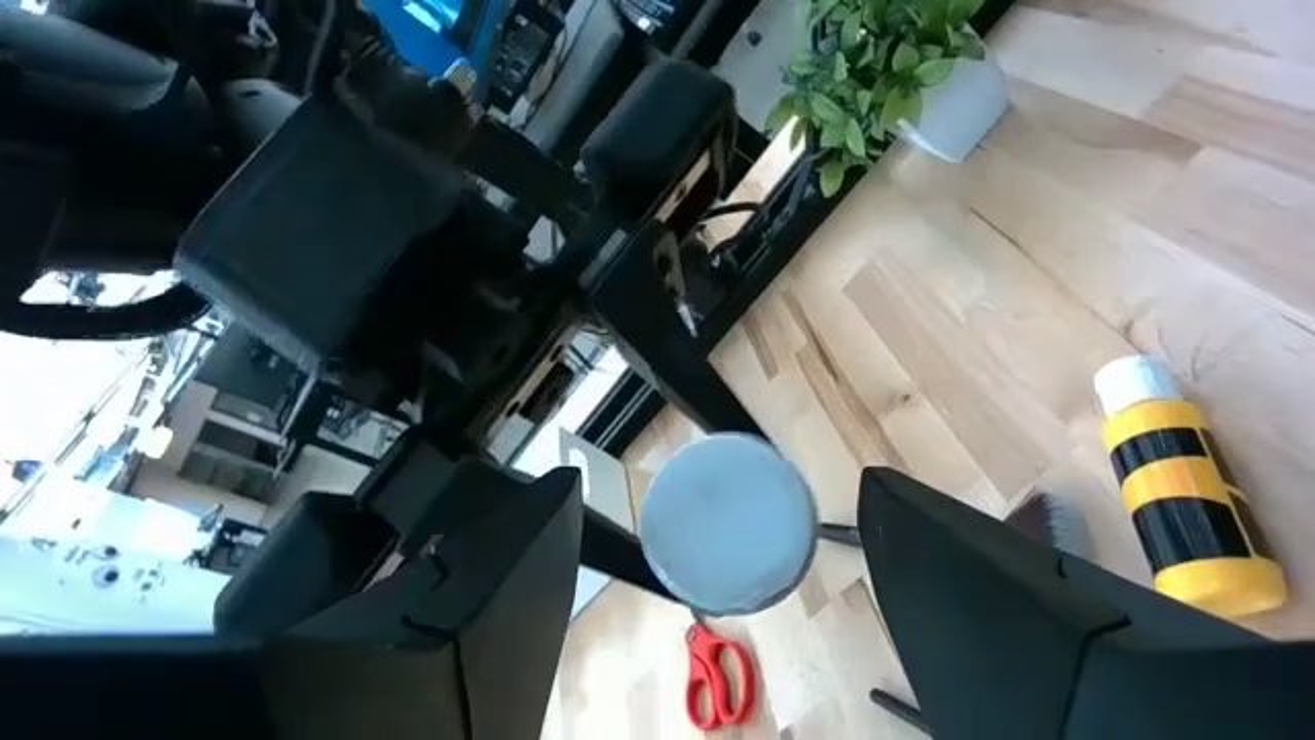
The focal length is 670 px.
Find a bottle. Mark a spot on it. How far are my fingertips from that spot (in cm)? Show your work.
Where the fingertips would meet: pixel (725, 493), depth ≈ 11.0 cm
Bottle: pixel (1207, 551), depth ≈ 22.0 cm
Forward = object depth - fingertip depth = 22.0 - 11.0 = 11.0 cm
Right of the fingertips ≈ 17.2 cm
Down from the fingertips ≈ 4.0 cm
Straight-line distance = √(forward² + right² + down²) = √(11.0² + 17.2² + 4.0²) = 20.8 cm
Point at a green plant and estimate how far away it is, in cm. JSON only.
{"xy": [884, 52], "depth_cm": 37.7}
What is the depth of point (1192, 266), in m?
0.293
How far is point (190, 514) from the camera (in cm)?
484.5
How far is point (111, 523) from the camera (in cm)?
450.4
